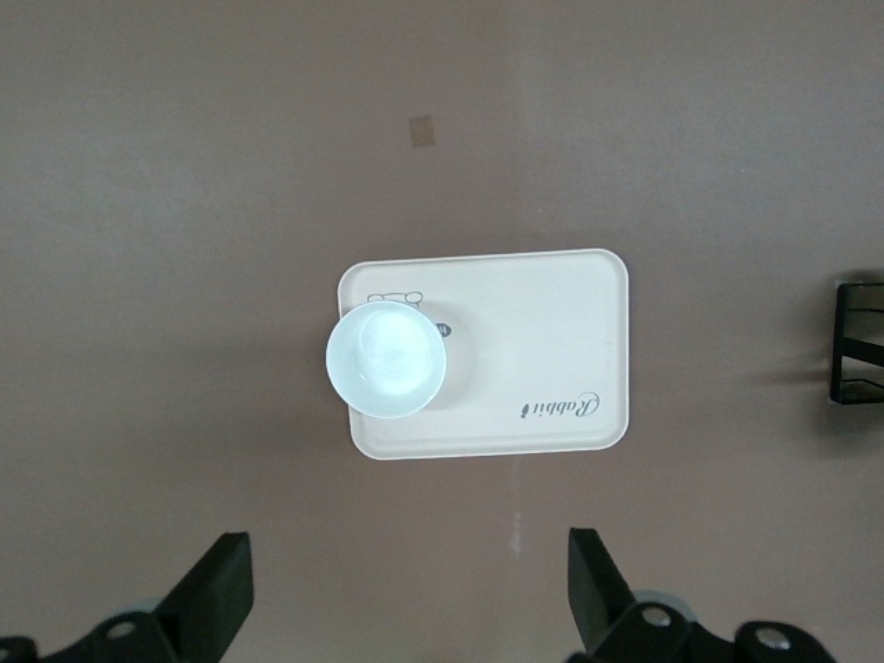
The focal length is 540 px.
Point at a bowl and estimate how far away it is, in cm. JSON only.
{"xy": [388, 361], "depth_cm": 57.1}
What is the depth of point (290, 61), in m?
0.536
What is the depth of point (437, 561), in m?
0.630
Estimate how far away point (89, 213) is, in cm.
56.8
